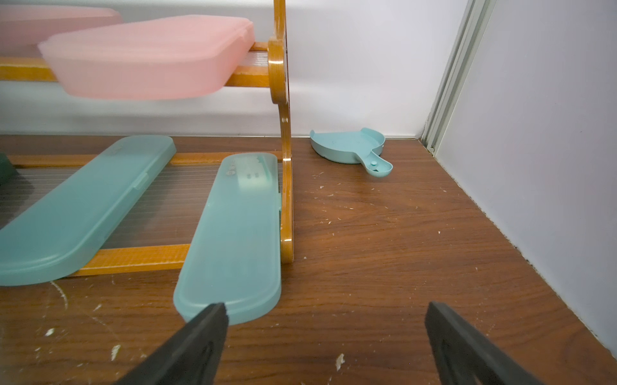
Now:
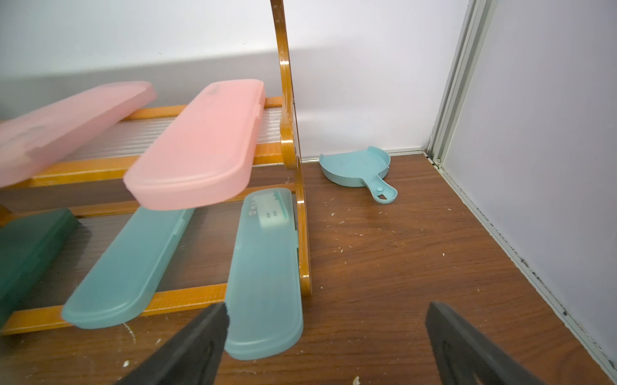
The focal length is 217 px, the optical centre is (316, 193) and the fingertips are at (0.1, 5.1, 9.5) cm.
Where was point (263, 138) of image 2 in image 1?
[247, 65]
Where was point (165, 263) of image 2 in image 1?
[117, 218]
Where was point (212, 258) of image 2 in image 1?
[177, 218]
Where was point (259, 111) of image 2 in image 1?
[245, 37]
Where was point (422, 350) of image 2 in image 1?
[417, 327]
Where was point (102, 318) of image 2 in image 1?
[19, 270]
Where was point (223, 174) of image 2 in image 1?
[188, 55]
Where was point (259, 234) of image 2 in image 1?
[236, 194]
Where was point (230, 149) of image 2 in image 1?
[202, 41]
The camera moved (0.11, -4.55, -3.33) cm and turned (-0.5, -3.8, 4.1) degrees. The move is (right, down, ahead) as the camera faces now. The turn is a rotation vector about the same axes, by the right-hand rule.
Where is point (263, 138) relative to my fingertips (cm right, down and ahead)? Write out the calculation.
In image 1: (247, 65)
Lens distortion: small
Without the rotation = (247, 65) rotated by (0.5, 3.8, -4.1) degrees = (253, 70)
Disparity in y = 70 − 138 = -68 px
Pixels from centre = 70 − 193 = -123 px
Depth = (focal length × move down − pixels from centre × move ahead) ÷ disparity = (217 × (-4.55) − (-123) × (-3.33)) ÷ (-68) = (-987.35 − 409.59) ÷ (-68) = -1396.94 ÷ (-68) = 20.5 cm
Right of the camera ≈ -5.0 cm
Down from the camera ≈ -4.9 cm
Offset = (right, down, depth) − fingertips = (-5.0, -4.9, 20.5) − (0.1, 5.1, 9.5) = (-5.1, -10.0, 11.0) cm
Would the fingertips close on that exact spot? no
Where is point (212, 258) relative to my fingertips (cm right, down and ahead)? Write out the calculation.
In image 1: (177, 218)
Lens distortion: small, but non-square pixels can throw off triangulation
Estimated depth ≈ 29.1 cm
Right of the camera ≈ -14.1 cm
Down from the camera ≈ 8.2 cm
Offset = (right, down, depth) − fingertips = (-14.1, 8.2, 29.1) − (0.1, 5.1, 9.5) = (-14.2, 3.1, 19.6) cm
Would the fingertips close on that exact spot? no
